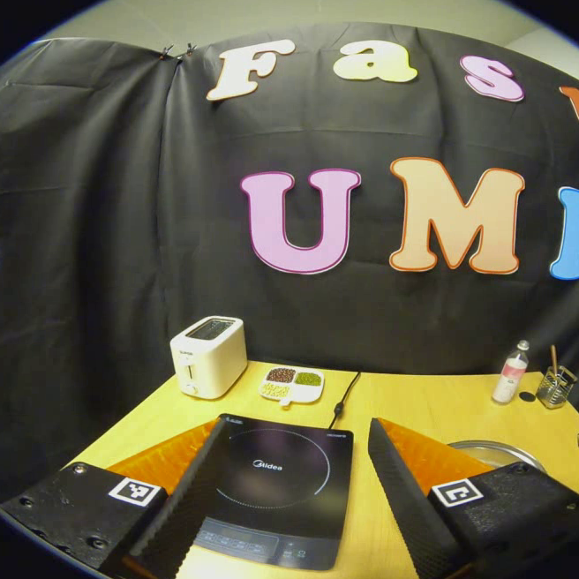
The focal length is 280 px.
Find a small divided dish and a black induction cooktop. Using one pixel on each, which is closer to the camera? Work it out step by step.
Small divided dish: at (289, 384), depth ≈ 63.6 cm
Black induction cooktop: at (278, 514), depth ≈ 26.5 cm
Compare the depths: 26.5 < 63.6
Closer to the camera: black induction cooktop
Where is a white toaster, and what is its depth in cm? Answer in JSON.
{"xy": [207, 346], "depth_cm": 53.8}
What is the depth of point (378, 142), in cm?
53.4
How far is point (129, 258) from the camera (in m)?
0.670
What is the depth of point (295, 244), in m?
0.655
